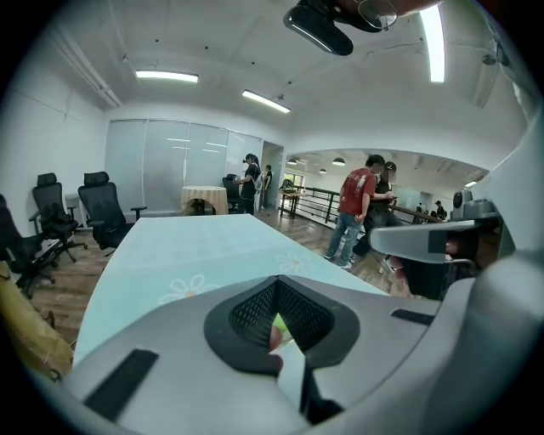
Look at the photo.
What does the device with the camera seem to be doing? It seems to be holding a small, partly hidden object in its gripper at a table.
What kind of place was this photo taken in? An indoor office or workshop-like room
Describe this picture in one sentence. A wide-angle view from a gripper shows a pale blue table in a bright room with black office chairs, a frosted glass partition and several people standing around.
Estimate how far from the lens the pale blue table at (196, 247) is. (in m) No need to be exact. Approx. 0.4 m
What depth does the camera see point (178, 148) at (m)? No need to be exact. Approx. 2.4 m
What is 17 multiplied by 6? 102
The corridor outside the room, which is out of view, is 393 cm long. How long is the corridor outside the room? 393 cm
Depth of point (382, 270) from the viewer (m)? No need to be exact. Approx. 1.4 m
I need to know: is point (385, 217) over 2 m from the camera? No
